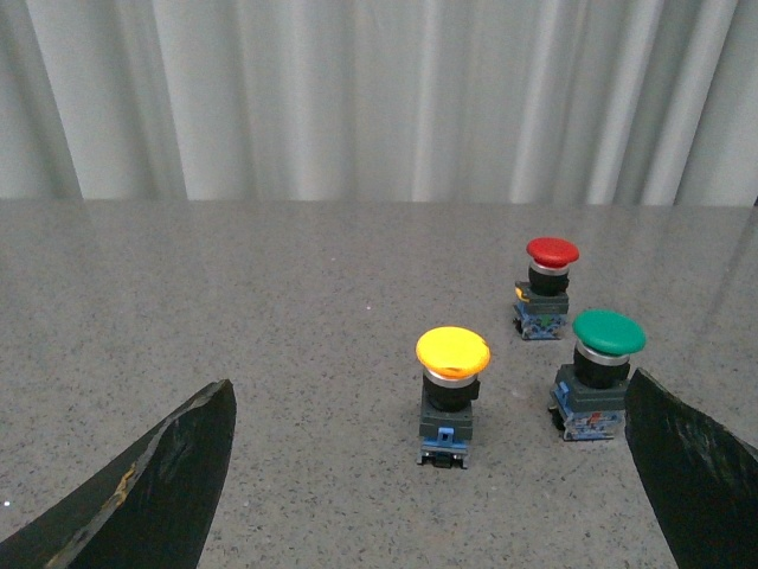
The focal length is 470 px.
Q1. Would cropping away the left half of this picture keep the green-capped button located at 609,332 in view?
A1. yes

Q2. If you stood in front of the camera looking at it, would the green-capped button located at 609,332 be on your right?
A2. no

